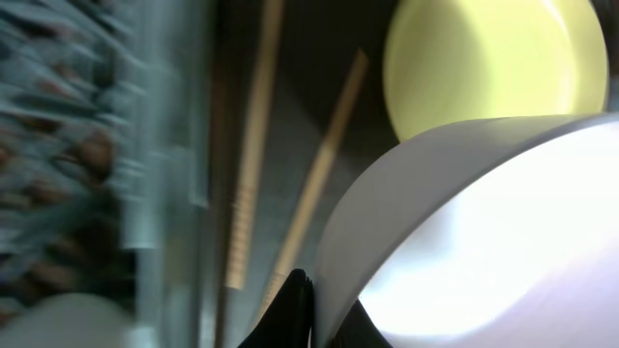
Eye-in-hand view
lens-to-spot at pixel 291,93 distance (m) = 0.22
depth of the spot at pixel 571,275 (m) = 0.10
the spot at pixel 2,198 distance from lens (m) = 0.18
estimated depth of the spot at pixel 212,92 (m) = 0.20
